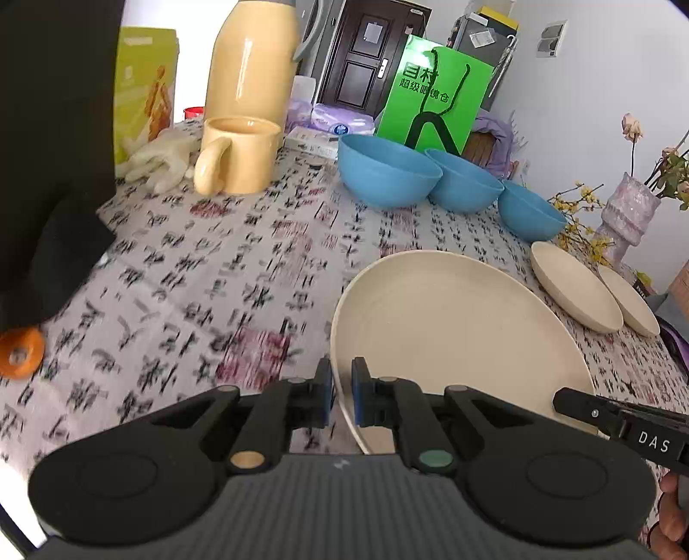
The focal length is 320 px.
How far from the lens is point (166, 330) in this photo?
0.192 m

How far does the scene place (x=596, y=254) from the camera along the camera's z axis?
22.17 inches

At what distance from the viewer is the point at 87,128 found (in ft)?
0.657

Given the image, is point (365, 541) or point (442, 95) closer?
point (365, 541)

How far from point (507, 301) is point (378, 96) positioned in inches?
189.40

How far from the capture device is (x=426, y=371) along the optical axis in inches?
7.60

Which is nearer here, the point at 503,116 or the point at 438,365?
the point at 438,365

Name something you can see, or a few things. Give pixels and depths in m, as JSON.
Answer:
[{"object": "tabletop", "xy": [206, 275], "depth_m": 0.241}, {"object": "large cream plate", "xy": [456, 340], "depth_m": 0.216}, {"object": "yellow-green box", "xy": [144, 90], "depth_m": 0.305}, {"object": "yellow mug", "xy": [241, 155], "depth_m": 0.319}]

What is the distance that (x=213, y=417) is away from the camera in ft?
0.238

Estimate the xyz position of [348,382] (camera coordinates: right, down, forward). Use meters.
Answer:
(0.003, 0.045, 0.149)

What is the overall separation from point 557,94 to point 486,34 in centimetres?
126.3

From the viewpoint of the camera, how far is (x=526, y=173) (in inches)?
68.78

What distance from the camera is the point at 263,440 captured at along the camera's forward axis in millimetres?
65

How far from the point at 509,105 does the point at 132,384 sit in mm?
2950

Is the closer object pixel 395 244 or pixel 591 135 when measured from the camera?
pixel 395 244

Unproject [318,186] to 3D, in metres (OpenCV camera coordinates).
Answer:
(-0.033, -0.134, 0.416)

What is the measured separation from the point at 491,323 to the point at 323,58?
4.644 meters

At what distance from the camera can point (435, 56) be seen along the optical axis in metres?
0.454
